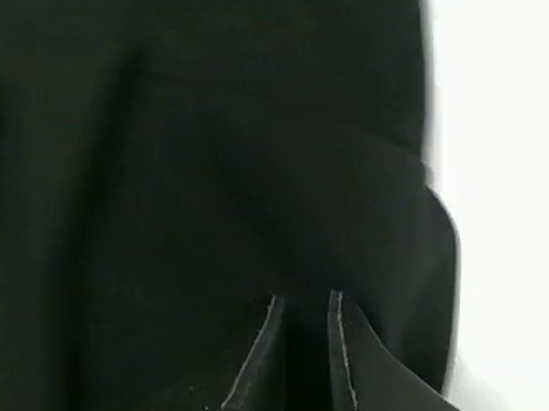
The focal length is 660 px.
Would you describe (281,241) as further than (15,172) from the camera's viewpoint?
No

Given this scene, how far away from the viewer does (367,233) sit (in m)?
0.17

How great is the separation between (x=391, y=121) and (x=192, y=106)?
0.186 feet

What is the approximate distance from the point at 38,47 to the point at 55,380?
10.0cm

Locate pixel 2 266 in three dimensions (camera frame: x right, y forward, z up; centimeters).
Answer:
(-7.9, 19.7, -1.8)

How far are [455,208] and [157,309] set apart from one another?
9.8 cm

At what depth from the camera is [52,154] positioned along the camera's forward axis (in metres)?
0.20

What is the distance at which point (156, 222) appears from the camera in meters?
0.19

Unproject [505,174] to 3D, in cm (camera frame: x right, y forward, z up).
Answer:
(7.3, 20.3, 1.0)

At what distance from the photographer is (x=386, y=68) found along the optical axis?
0.611 ft

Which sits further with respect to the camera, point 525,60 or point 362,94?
point 525,60

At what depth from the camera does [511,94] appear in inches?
8.03

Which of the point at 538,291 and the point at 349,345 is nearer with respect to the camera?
the point at 349,345

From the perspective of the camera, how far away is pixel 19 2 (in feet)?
0.69

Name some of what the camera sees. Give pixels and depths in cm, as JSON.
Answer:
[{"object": "trousers", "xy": [96, 119], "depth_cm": 19.7}]

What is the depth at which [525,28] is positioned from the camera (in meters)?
0.20

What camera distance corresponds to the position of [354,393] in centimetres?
8.6

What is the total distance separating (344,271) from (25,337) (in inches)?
3.71
